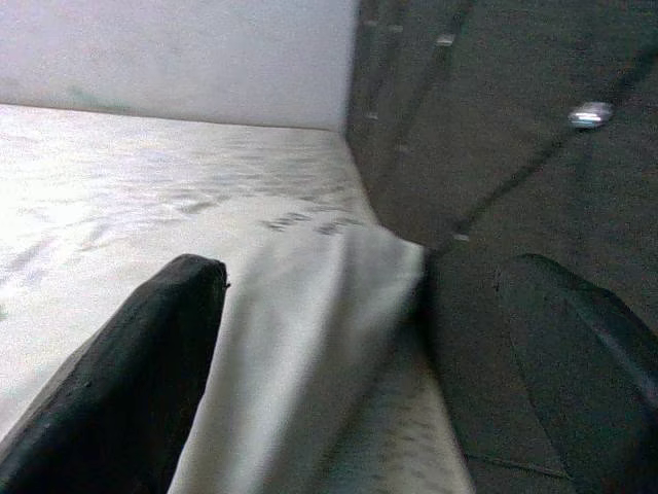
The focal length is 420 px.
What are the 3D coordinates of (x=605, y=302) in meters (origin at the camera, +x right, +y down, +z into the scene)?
(0.049, 0.011, 0.074)

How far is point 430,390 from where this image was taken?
47.2 centimetres

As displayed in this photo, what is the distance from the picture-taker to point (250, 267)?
379 millimetres

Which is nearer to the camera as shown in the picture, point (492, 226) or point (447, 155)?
point (492, 226)

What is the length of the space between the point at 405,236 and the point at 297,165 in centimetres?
50.5

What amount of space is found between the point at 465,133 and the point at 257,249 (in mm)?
252

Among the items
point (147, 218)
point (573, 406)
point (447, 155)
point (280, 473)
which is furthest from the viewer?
point (147, 218)

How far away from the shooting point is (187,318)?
0.079m

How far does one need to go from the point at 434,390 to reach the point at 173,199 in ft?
2.043

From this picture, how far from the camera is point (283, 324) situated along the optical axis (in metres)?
0.339

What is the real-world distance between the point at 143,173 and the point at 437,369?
0.763 meters

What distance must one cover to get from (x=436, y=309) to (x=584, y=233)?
24.5cm

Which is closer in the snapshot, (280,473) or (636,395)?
(636,395)

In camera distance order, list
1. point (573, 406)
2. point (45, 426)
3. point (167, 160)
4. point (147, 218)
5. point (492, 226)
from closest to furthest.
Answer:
point (45, 426) → point (573, 406) → point (492, 226) → point (147, 218) → point (167, 160)

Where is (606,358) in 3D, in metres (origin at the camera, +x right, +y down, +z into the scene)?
(0.043, 0.018, 0.066)

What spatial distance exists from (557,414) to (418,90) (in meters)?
0.591

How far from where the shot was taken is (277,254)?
40.6cm

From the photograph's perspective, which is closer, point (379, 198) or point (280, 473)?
point (280, 473)

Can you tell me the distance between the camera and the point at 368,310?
16.19 inches

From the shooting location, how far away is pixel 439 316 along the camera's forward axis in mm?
488

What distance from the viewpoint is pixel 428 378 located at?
1.594ft

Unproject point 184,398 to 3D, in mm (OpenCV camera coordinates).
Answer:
(-28, 30, 80)

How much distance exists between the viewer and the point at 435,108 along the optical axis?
1.772 feet
